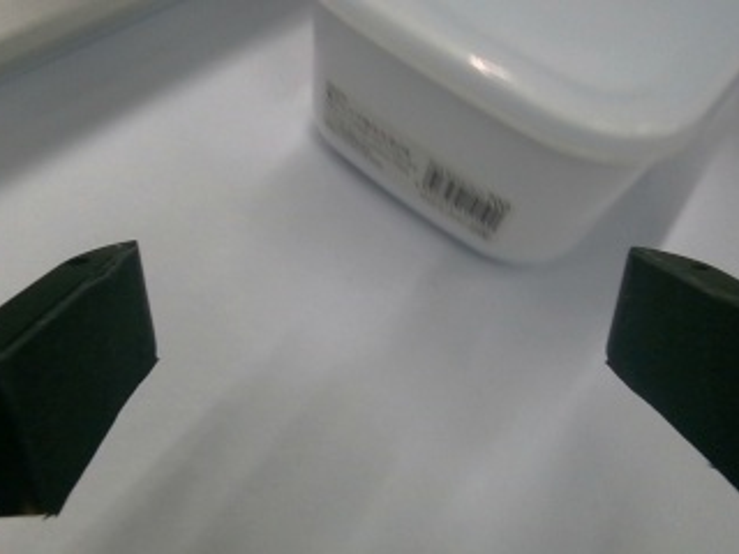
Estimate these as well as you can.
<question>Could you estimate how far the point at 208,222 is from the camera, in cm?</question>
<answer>Roughly 15.8 centimetres</answer>
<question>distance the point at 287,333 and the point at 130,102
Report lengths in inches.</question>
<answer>Roughly 4.4 inches</answer>
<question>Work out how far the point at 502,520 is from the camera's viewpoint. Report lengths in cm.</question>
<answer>Roughly 12.4 centimetres</answer>
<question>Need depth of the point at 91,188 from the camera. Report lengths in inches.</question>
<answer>Roughly 6.2 inches</answer>
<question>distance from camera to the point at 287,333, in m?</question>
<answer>Roughly 0.142 metres</answer>
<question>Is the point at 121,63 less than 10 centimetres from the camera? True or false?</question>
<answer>False</answer>
